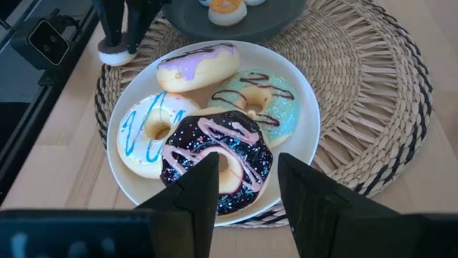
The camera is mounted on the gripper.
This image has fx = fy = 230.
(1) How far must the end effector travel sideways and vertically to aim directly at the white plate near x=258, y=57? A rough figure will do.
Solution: 2 centimeters to the right and 4 centimeters up.
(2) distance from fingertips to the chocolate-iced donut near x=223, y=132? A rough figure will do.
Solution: Approximately 5 centimeters.
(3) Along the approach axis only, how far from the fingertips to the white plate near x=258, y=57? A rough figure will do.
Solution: Approximately 17 centimeters.
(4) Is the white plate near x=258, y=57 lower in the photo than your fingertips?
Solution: No.
